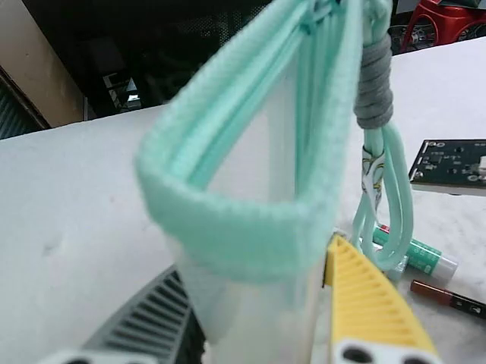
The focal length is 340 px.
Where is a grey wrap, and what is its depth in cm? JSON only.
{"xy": [373, 108], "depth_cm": 14.3}
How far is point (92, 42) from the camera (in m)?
1.299
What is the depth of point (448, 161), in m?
0.191
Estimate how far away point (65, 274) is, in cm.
28.7
